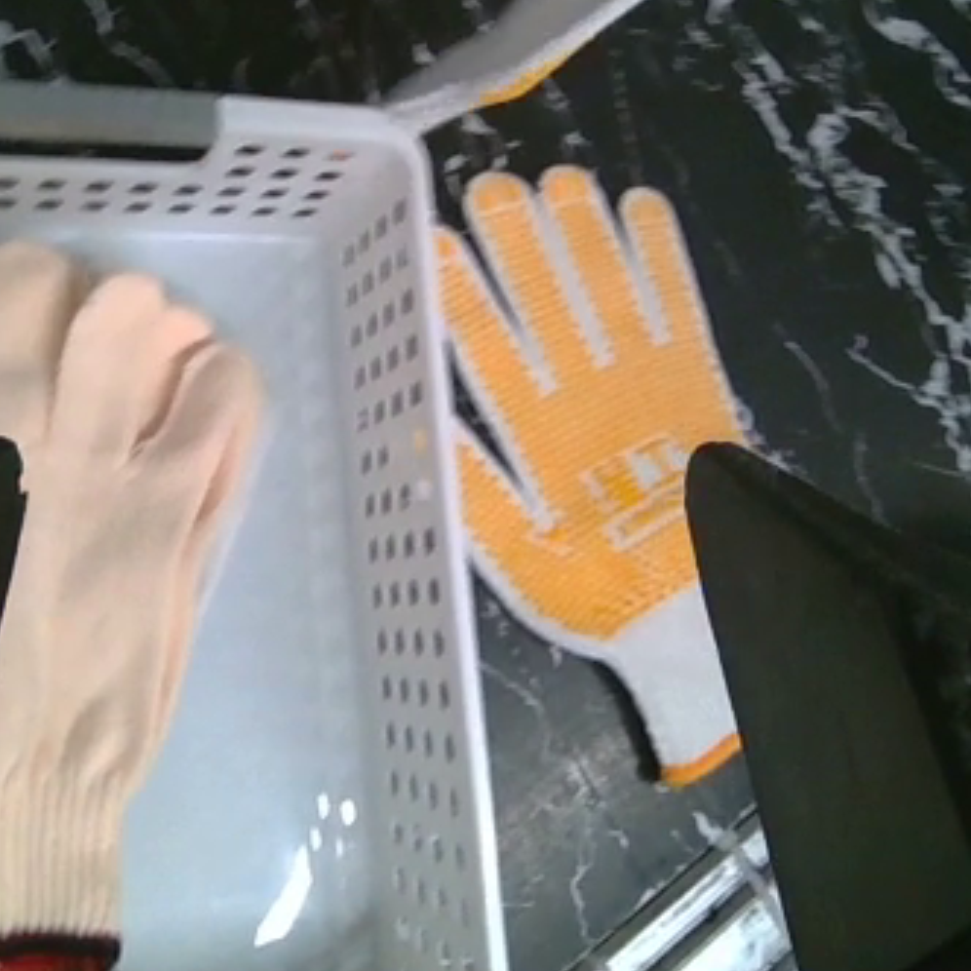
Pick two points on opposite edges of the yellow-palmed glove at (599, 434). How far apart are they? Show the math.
Actual size ~ 20.3 cm
Edge pixels: (573, 168), (624, 686)
Apparent size = sqrt((624 - 573)**2 + (686 - 168)**2) = 521 px
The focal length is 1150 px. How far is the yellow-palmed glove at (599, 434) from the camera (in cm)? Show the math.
Distance = focal length * actual size / apparent size = 1150 * 20.3 / 521 = 44.8 cm
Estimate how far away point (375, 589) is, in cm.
38.5
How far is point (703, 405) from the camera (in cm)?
46.0
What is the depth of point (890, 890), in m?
0.092
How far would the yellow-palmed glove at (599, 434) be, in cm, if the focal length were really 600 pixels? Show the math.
Distance = focal length * actual size / apparent size = 600 * 20.3 / 521 = 23.4 cm
